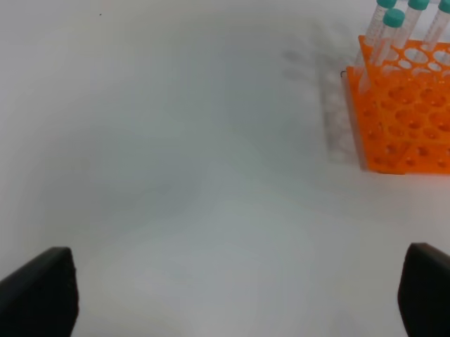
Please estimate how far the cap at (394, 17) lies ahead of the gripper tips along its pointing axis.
0.386 metres

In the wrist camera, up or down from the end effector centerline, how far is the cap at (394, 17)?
up 0.047 metres

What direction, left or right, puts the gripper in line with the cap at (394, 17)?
right

